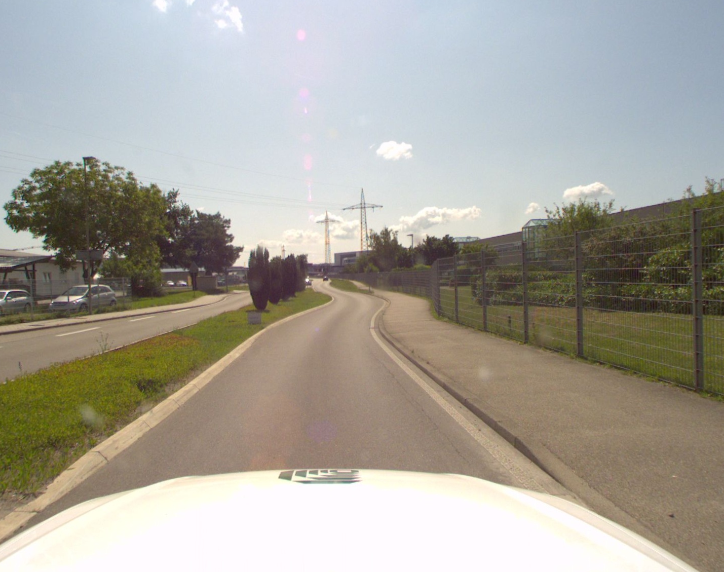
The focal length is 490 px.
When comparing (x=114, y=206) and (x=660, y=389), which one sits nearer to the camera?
(x=660, y=389)

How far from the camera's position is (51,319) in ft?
68.7

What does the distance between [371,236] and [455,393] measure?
6830cm

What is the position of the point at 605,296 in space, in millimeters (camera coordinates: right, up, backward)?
(6381, -265, -13854)

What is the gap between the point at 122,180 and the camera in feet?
121

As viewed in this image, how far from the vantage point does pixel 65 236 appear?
32.5m

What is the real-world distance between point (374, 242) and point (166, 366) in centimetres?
6898

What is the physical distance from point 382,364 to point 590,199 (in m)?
21.7

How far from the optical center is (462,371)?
7621mm

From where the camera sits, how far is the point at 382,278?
58.9 metres

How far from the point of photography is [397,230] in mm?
74714

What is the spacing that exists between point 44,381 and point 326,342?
6769mm

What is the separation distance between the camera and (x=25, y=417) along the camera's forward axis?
15.9 ft

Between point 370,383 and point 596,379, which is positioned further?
point 370,383

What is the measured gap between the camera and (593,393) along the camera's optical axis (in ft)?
19.6

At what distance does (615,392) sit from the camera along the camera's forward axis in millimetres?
5969

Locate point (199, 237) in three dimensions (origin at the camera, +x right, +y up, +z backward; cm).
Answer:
(-2013, 581, -5839)

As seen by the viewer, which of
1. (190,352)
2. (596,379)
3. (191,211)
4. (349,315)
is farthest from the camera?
(191,211)

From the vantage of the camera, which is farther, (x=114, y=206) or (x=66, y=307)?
(x=114, y=206)

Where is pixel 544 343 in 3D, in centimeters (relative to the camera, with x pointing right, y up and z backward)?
(345, -109, -991)

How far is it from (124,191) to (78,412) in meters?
34.3

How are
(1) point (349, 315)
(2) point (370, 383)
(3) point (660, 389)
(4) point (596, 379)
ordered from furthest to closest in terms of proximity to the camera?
(1) point (349, 315) → (2) point (370, 383) → (4) point (596, 379) → (3) point (660, 389)

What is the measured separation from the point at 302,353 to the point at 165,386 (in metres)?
3.99
